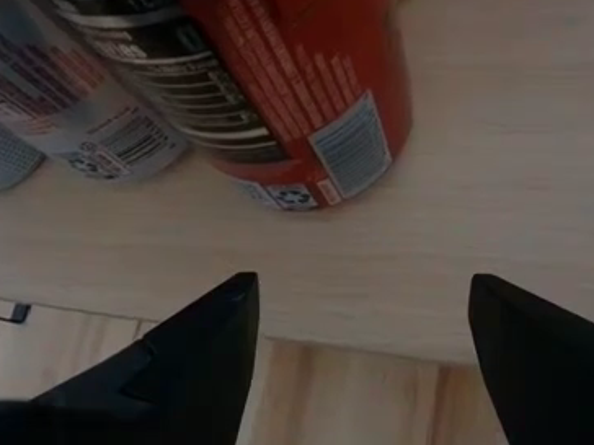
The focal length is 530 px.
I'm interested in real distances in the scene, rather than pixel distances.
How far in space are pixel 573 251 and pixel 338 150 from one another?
0.07 meters

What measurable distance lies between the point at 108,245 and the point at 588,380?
16.0cm

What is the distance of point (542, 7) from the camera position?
16.9cm

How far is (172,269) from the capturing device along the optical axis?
0.18m

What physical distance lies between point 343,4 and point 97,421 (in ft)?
0.26

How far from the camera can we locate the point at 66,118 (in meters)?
0.14

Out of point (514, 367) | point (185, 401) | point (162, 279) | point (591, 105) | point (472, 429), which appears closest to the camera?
point (185, 401)

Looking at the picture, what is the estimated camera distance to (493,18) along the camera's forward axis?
0.568 feet

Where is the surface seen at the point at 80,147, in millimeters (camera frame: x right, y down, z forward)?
(-62, -22, 155)

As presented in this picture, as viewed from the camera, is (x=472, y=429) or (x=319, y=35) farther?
(x=472, y=429)

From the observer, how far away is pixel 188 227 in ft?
0.59

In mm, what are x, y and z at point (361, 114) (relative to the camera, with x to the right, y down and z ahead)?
(15, -25, 123)

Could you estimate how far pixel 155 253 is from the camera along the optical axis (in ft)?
0.59

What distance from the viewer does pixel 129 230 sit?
0.613 feet

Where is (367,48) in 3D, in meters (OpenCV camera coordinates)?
(0.015, -0.037, 0.110)

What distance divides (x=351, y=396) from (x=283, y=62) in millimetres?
229

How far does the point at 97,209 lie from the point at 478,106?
137 mm

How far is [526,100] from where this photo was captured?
0.526 feet

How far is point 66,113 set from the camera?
0.14 m

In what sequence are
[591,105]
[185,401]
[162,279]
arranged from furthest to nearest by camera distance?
1. [162,279]
2. [591,105]
3. [185,401]

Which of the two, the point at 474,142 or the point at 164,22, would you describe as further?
the point at 474,142
